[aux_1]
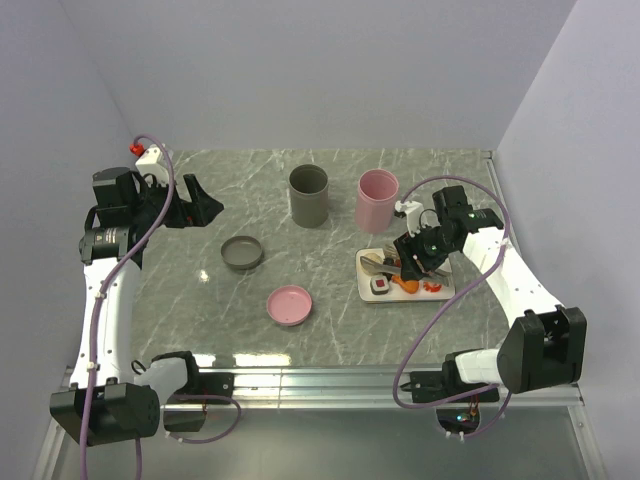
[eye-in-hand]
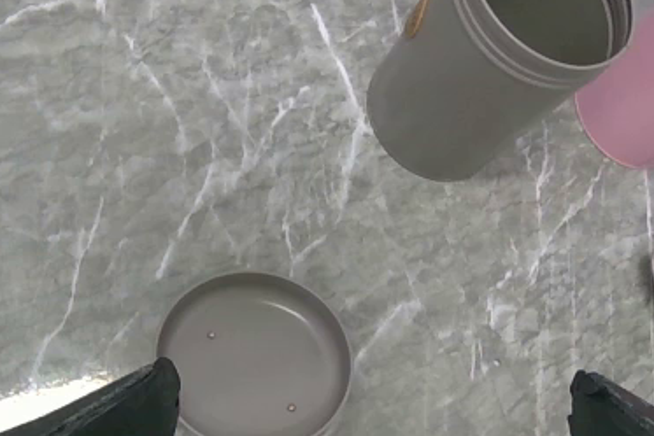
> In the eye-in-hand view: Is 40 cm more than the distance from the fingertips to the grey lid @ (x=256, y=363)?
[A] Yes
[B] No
A
